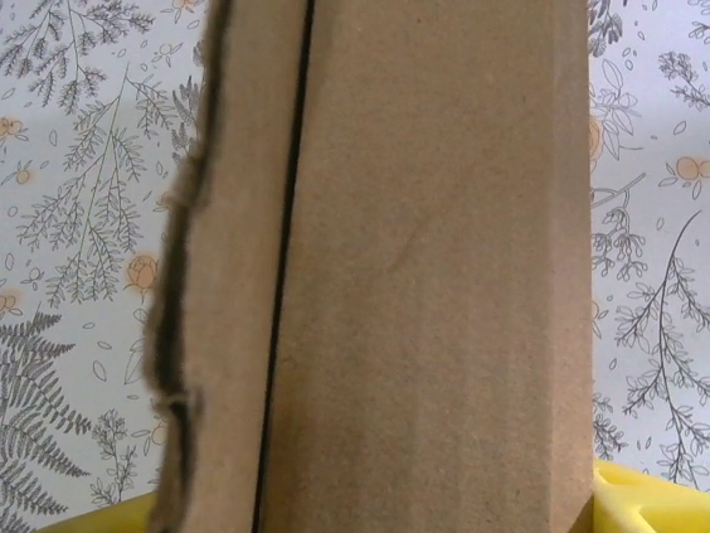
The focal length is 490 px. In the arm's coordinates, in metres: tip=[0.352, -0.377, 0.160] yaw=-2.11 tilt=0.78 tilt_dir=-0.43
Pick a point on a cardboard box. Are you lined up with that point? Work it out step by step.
Cardboard box: pixel (423, 478)
Where the gripper would land if lowered straight down: (414, 482)
Gap right in the picture ≈ 0.004 m
Gap up in the picture ≈ 0.001 m
Picture right, in the arm's axes = (cos(yaw), sin(yaw)) = (cos(-2.11), sin(-2.11)) = (-0.513, -0.858)
Picture up, in the arm's axes = (-sin(yaw), cos(yaw)) = (0.858, -0.513)
Move = gap right × picture right + gap up × picture up = 0.004 × (-0.513, -0.858) + 0.001 × (0.858, -0.513) = (-0.001, -0.004) m
New position = tip + move = (0.352, -0.377) + (-0.001, -0.004) = (0.351, -0.381) m
Distance to move = √((-0.001)² + (-0.004)²) = 0.004 m
Lined up (within 0.02 m)? 0.004 < 0.02, so yes
